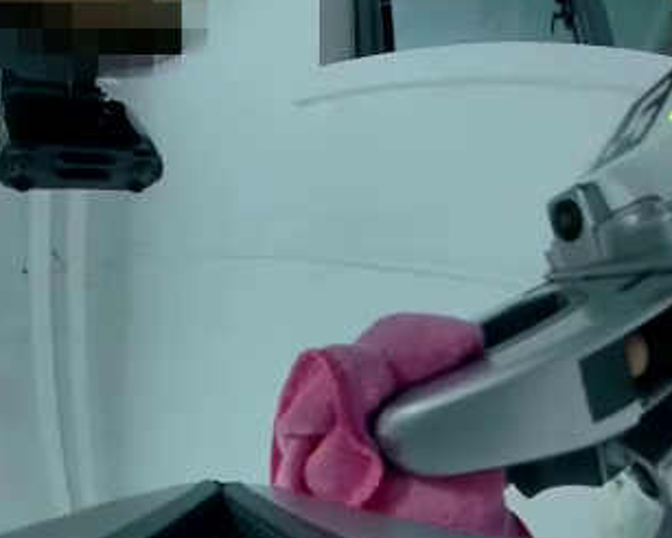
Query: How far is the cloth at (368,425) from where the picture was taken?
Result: Somewhere near 9.5 centimetres.
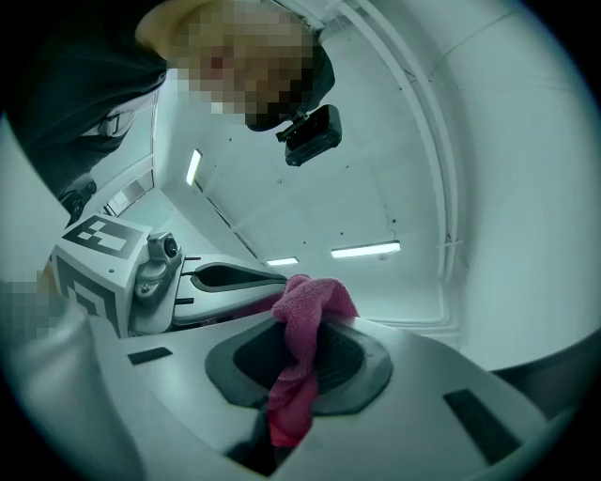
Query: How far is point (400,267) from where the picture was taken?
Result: Somewhere near 253.8 centimetres.
